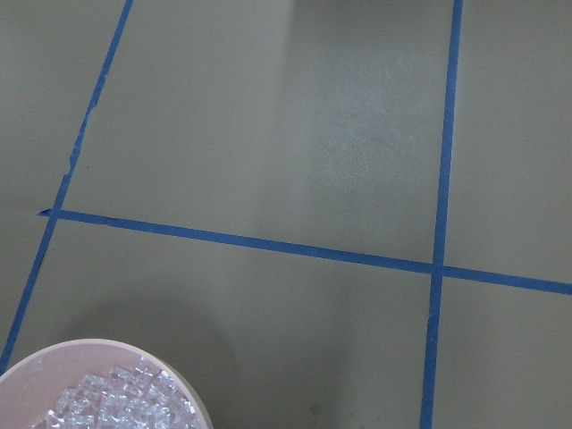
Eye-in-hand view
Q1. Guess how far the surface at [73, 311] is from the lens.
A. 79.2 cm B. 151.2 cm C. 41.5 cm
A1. C

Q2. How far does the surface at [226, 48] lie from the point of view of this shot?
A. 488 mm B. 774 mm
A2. A

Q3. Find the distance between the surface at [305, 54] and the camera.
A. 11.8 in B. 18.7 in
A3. B

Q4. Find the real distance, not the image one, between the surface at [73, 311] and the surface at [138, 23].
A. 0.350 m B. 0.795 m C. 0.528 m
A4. A

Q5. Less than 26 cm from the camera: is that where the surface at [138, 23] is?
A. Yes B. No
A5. B

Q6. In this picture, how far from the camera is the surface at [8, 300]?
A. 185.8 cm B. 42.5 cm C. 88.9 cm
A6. B

